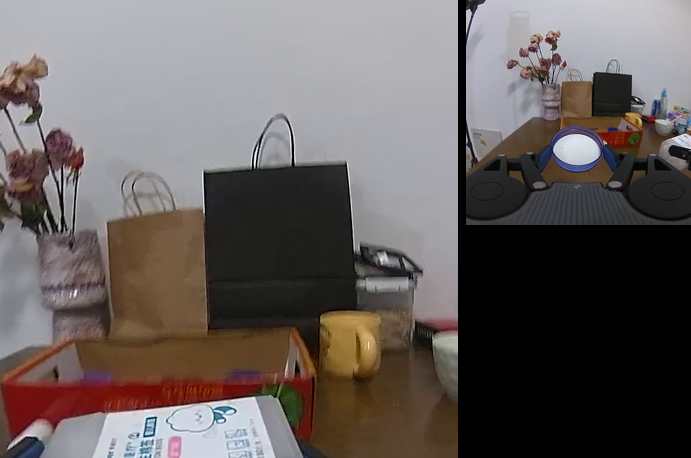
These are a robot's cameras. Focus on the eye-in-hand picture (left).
What's the depth of the yellow mug at (348, 344) in this frame? (in inches)
=> Somewhere near 24.4 inches.
Nearer to camera: the surface at (142, 420), or the surface at (60, 198)?
=> The surface at (142, 420), it seems.
Which of the surface at (402, 68) and the surface at (295, 391) is at the greater distance from the camera?
=> Looks like the surface at (402, 68).
Depth of the surface at (333, 267) from the viewer? (in inches)
=> Roughly 29.6 inches from the viewpoint.
Give the depth of the surface at (416, 65) relative to the camera. (in inches)
=> Roughly 33.1 inches.
In this photo, does the surface at (352, 284) lie less than 20 inches from the point the shot was taken from? (Y/N)
=> N
dist the surface at (402, 68) to the yellow mug at (348, 344)? (in inches)
=> Estimated: 22.3 inches.
